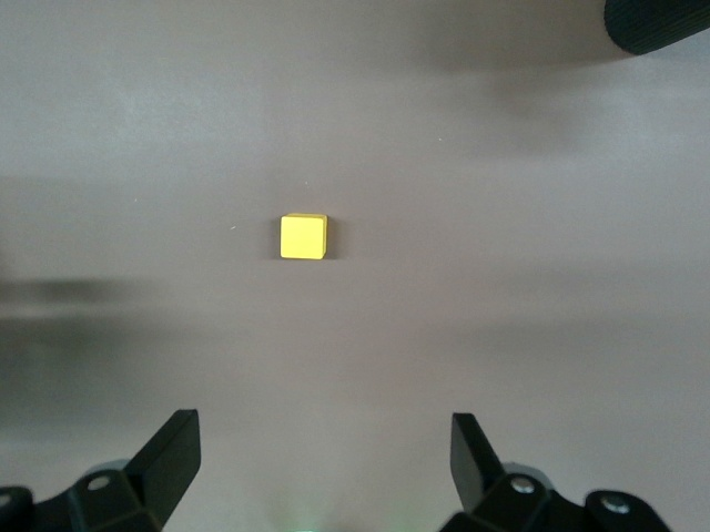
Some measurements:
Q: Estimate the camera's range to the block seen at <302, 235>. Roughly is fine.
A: 51cm or so.
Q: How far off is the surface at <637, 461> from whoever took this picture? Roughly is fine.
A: The surface at <637, 461> sits about 62cm away.
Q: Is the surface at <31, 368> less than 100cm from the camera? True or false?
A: true
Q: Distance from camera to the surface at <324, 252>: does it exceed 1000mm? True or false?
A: false
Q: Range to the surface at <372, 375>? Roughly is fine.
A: It's 60cm away.
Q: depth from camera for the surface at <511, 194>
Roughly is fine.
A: Maybe 54cm.
